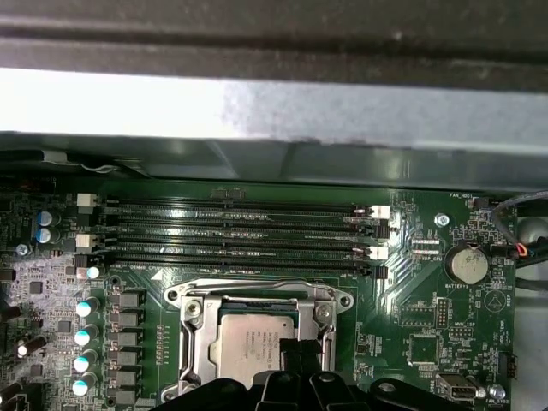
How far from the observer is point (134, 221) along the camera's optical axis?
0.596 ft

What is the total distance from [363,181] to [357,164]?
52 millimetres

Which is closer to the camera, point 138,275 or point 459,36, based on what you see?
point 459,36

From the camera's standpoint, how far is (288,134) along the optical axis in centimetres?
3.7

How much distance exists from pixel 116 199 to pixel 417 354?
185 millimetres

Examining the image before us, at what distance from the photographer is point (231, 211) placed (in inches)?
7.22

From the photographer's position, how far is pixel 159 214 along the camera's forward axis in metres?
0.183

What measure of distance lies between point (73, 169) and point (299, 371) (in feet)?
0.478

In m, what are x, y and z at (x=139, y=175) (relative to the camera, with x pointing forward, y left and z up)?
(0.184, 0.072, 0.019)

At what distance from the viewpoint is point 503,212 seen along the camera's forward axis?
0.187 metres

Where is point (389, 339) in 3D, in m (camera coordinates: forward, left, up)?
(0.186, -0.064, -0.071)

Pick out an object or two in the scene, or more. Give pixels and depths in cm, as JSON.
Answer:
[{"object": "coin battery", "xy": [467, 265], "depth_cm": 18.1}, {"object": "thin metal lever rod", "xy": [259, 286], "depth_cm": 18.2}, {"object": "cpu cover", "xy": [199, 343], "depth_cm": 17.8}]

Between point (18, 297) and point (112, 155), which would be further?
point (18, 297)

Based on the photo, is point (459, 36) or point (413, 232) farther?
point (413, 232)

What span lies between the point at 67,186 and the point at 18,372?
0.105 metres

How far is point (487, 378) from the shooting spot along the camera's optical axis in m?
0.187

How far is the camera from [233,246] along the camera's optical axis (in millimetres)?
183

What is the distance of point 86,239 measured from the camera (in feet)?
0.541
